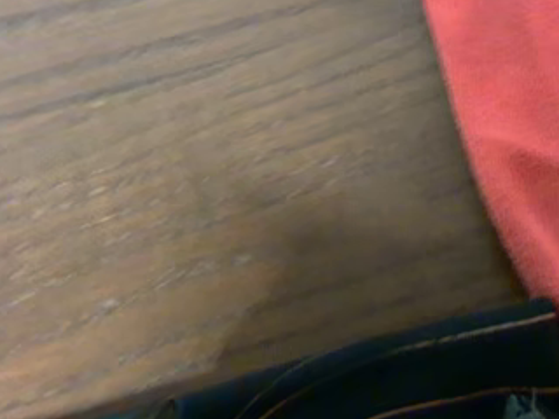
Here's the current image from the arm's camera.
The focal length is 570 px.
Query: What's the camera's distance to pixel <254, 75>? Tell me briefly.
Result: Depth: 12.8 centimetres.
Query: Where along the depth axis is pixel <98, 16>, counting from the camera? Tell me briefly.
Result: Around 14.5 centimetres.
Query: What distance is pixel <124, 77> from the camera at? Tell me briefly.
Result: Roughly 13.7 centimetres.
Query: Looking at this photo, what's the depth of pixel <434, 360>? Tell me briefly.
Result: Estimated at 9.6 centimetres.
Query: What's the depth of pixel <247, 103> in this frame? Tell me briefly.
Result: It's about 12.6 centimetres away.
